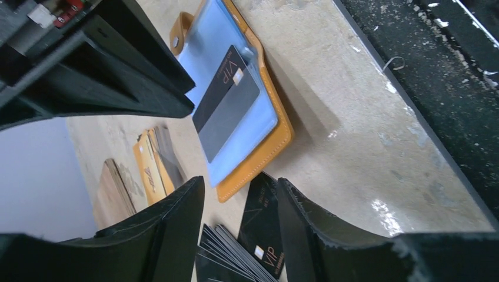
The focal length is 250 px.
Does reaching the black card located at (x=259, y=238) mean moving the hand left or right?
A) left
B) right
B)
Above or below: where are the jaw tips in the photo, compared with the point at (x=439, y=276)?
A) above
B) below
A)
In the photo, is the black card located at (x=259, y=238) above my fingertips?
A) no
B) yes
A)
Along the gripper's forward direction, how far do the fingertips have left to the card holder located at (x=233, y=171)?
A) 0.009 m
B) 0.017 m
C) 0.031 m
C)
